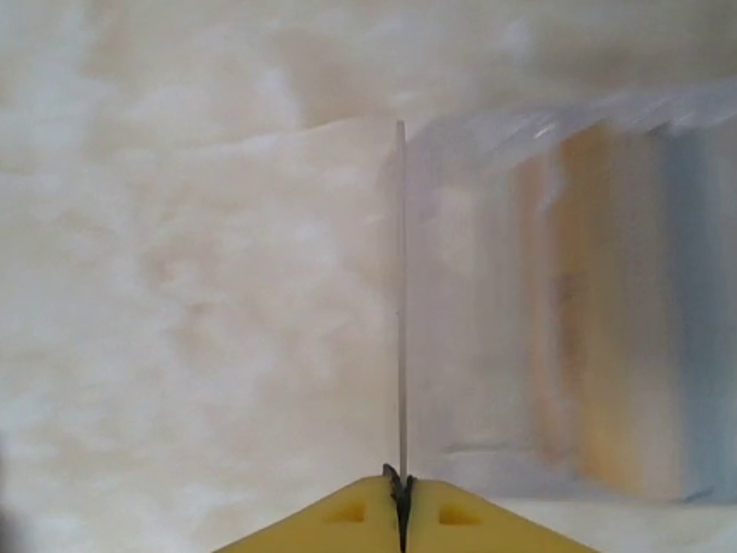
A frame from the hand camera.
Question: Guess how far the thin card at x=402, y=307 is from the lens. Report lengths in meters. Digits only.
Answer: 0.231

Question: Guess how far the spot at pixel x=53, y=545 is from the lens. Report lengths in meters. Digits only.
Answer: 0.247

Question: Guess how far the spot at pixel x=720, y=194 is from the lens. Report lengths in meters. Digits only.
Answer: 0.215

Question: Guess how far the spot at pixel x=382, y=447 is from the lens. Report lengths in meters. Digits only.
Answer: 0.229

